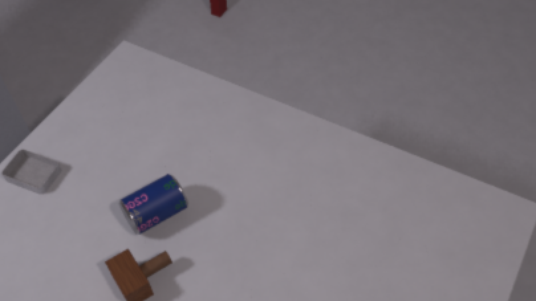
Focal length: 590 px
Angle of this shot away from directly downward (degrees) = 38
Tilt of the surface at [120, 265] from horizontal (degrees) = 0
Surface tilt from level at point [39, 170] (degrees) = 0
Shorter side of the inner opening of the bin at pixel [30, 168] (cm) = 6.8
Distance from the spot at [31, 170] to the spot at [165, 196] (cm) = 32.6
